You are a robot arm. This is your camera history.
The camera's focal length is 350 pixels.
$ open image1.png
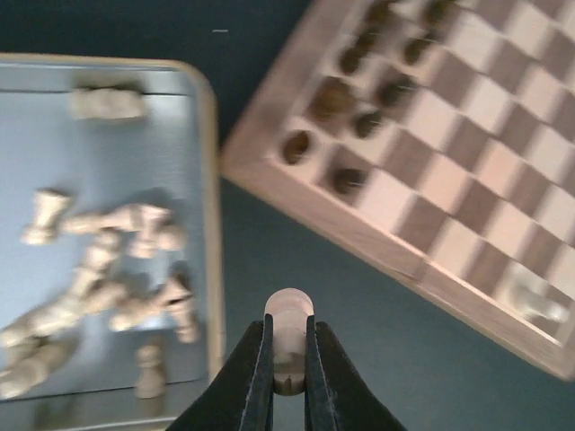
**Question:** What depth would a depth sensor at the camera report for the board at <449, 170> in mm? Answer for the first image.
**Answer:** 228 mm

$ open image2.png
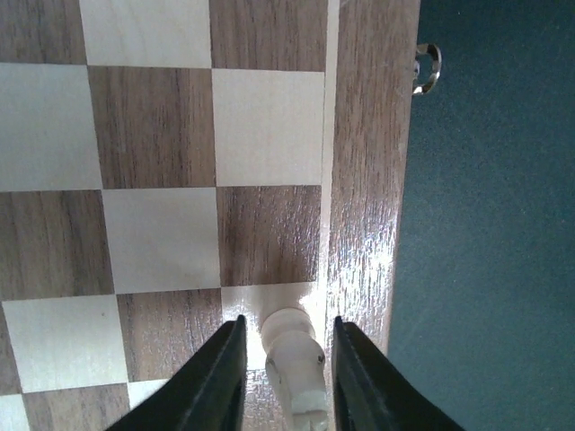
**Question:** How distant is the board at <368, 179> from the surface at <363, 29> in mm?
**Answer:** 40 mm

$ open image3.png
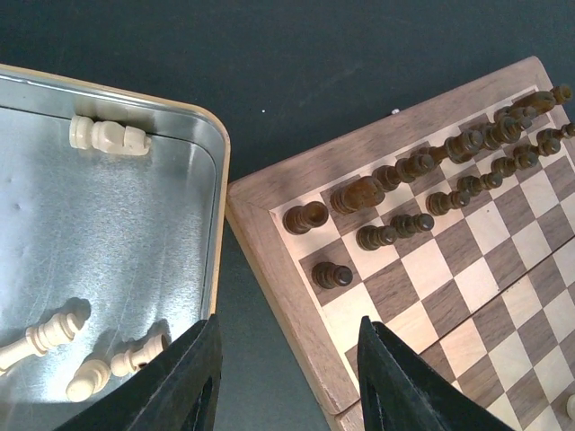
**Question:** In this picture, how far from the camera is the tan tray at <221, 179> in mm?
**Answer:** 169 mm

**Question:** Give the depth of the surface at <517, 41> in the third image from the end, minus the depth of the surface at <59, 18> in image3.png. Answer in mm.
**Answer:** 34 mm

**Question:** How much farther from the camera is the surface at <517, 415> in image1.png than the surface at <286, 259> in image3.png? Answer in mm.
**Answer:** 68 mm

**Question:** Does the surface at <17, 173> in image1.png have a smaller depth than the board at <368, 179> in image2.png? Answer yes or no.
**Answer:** No

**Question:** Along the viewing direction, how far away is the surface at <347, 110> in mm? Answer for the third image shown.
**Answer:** 253 mm

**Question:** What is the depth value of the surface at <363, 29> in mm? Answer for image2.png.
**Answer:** 92 mm

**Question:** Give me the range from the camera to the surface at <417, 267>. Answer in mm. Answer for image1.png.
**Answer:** 225 mm

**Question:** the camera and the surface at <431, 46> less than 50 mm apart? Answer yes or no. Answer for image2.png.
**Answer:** No

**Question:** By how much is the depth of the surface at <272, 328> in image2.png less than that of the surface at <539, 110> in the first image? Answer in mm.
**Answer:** 131 mm

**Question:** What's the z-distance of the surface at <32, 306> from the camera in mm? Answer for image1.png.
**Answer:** 208 mm

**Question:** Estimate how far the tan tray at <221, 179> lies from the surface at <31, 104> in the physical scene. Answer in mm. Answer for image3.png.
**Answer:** 109 mm

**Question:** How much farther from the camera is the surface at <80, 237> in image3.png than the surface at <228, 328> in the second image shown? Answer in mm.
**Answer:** 105 mm

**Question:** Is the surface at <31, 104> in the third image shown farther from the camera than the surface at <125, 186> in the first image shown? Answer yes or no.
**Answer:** No

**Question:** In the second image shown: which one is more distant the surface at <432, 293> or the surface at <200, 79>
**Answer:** The surface at <432, 293>

